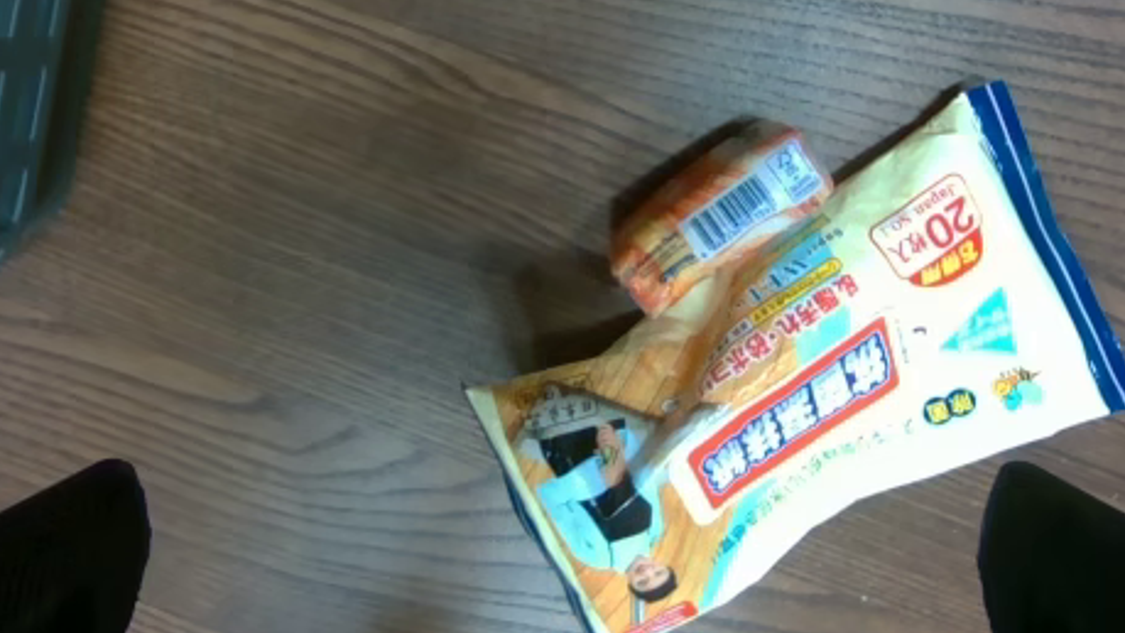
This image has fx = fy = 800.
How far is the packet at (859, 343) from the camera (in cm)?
28.7
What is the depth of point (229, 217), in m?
0.320
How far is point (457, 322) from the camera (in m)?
0.322
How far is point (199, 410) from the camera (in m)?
0.338
